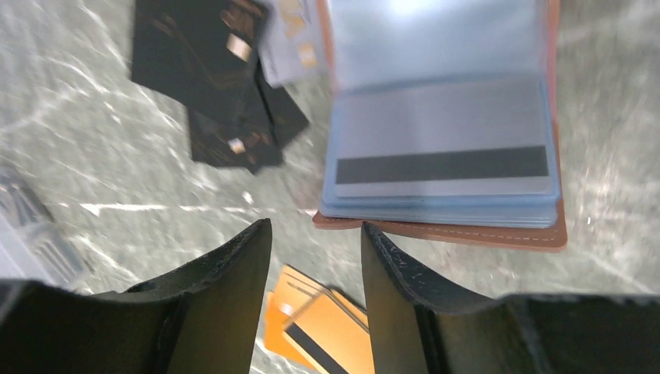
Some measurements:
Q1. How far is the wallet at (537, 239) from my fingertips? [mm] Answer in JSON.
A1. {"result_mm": 87}

